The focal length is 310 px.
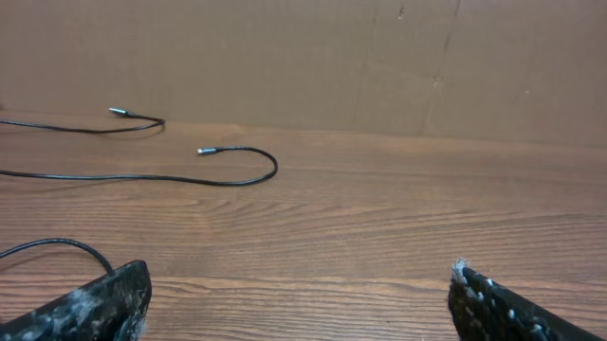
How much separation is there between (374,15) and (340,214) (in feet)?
1.18

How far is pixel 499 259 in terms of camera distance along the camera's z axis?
1.140ft

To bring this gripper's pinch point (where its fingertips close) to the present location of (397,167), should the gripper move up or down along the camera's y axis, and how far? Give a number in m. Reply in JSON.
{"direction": "up", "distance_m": 0.040}

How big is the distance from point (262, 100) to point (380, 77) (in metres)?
0.23

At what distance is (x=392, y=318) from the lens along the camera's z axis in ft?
0.89

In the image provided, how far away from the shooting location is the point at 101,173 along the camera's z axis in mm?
422

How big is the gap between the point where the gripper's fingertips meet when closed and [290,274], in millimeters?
221

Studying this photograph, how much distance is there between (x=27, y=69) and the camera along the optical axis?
21.23 inches

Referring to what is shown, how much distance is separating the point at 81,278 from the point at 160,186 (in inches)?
6.08

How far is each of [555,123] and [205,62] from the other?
0.73m

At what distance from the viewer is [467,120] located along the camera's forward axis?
638 mm

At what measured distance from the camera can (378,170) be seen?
1.637 ft

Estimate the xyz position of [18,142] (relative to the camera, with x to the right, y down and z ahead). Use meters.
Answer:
(-0.444, -0.044, 0.473)

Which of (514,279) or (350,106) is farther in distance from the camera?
(350,106)

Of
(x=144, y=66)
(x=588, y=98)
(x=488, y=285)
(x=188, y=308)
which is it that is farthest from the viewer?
(x=588, y=98)

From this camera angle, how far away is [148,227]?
343 millimetres

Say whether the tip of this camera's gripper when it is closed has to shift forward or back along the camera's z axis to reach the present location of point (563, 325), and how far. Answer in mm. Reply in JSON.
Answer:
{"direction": "back", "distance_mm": 35}

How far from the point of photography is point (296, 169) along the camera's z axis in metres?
0.48

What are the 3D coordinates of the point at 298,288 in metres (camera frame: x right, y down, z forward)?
(-0.006, 0.111, 0.290)

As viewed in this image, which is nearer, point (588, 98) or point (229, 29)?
point (229, 29)

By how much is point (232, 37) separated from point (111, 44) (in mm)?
209

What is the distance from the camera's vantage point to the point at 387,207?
1.356 feet

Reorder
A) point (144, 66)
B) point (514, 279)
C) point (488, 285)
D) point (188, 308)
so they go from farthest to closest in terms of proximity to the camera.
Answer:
point (144, 66) > point (514, 279) > point (188, 308) > point (488, 285)

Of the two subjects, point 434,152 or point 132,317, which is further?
point 434,152

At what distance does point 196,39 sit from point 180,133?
165 mm

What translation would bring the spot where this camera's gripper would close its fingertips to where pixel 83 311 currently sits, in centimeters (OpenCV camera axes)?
(-4.8, -0.3, -2.8)

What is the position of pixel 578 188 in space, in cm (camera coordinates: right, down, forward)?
(45.5, 2.8, 50.7)
